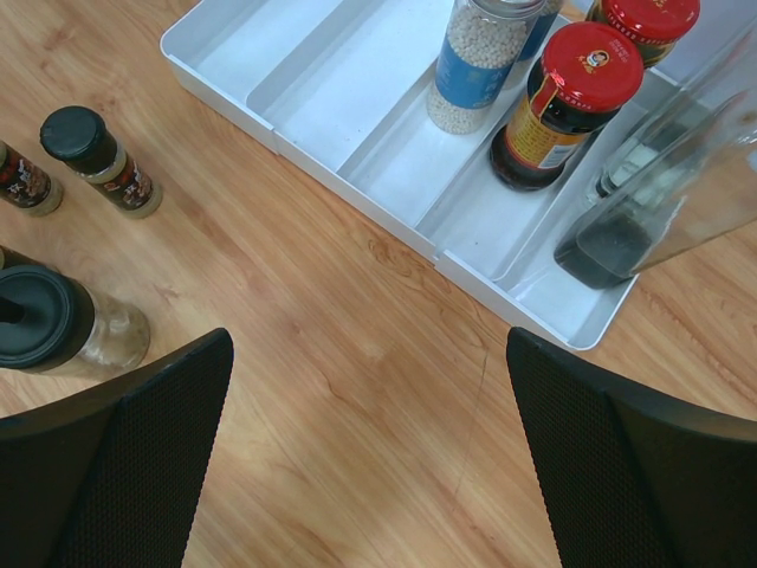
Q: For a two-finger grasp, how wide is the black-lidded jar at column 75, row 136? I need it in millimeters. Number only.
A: 36
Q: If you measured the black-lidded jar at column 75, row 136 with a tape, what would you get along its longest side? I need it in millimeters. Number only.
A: 106
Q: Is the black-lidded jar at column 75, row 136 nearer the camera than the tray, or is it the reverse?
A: black-lidded jar
